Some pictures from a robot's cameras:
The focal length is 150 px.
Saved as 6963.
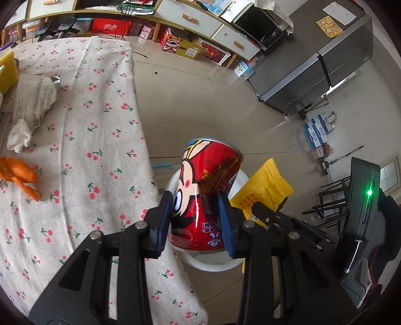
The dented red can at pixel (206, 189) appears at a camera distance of 99 mm.
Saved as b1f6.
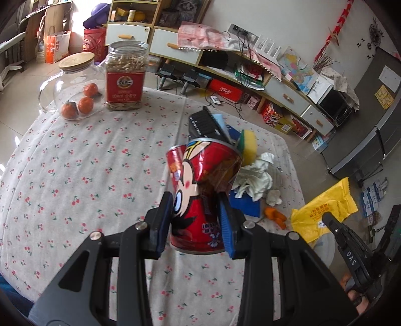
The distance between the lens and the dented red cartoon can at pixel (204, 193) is 97 mm.
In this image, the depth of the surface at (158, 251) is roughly 63 mm.
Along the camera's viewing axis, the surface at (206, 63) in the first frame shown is 1079 mm out.
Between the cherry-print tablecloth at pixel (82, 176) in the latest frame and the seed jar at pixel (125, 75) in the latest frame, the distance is 201 mm.
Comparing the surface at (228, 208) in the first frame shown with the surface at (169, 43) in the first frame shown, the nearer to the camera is the surface at (228, 208) in the first frame shown.
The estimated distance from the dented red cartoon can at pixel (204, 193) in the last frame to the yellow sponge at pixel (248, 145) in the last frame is 209 mm.
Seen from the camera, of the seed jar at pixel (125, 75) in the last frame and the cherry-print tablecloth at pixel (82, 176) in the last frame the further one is the seed jar.
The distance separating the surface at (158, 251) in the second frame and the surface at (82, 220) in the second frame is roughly 186 mm.
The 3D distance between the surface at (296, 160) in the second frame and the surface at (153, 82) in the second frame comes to 1257 mm.
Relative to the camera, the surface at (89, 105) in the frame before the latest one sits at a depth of 161 mm.
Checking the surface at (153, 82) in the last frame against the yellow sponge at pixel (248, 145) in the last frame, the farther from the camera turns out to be the surface at (153, 82) in the last frame.
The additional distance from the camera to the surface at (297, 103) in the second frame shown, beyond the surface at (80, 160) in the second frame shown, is 824 mm.
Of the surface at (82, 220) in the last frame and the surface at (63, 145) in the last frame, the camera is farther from the surface at (63, 145) in the last frame.
